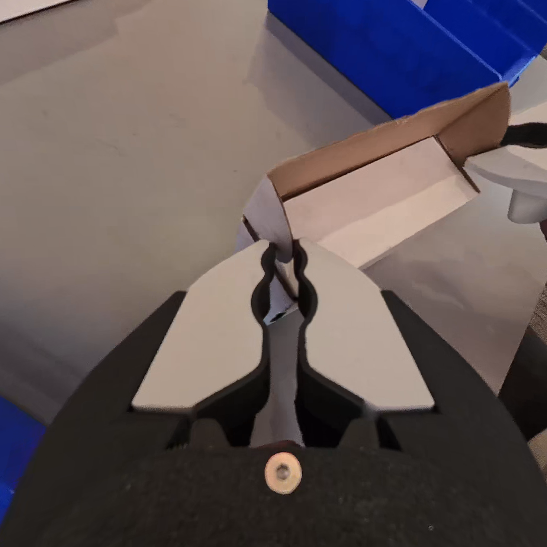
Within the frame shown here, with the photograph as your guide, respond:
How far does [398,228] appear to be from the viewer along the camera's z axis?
16.8 cm

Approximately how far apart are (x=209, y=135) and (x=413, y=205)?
0.688ft

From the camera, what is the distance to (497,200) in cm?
33.3

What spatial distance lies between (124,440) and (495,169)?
217mm

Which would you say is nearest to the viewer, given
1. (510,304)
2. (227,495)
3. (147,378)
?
(227,495)

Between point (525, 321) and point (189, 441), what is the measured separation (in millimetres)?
354

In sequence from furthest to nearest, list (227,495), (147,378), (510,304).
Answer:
1. (510,304)
2. (147,378)
3. (227,495)

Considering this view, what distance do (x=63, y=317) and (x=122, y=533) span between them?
0.721 ft

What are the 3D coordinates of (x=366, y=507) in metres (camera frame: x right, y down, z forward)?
(0.014, 0.035, 0.046)

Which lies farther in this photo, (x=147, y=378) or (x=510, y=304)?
(x=510, y=304)

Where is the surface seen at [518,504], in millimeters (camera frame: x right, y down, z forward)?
(40, 37, 48)

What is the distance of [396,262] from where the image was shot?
0.285 metres

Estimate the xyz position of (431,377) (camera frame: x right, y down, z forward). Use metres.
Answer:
(0.036, 0.024, 0.068)

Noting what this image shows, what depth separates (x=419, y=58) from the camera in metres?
0.273

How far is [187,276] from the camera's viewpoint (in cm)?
24.8

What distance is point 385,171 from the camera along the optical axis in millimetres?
176

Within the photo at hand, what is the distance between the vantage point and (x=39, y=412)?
20.5 cm

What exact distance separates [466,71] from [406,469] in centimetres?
33.0

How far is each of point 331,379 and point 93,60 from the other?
0.374 m

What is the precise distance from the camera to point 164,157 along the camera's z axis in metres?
0.276

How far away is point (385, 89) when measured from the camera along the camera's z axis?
1.059ft
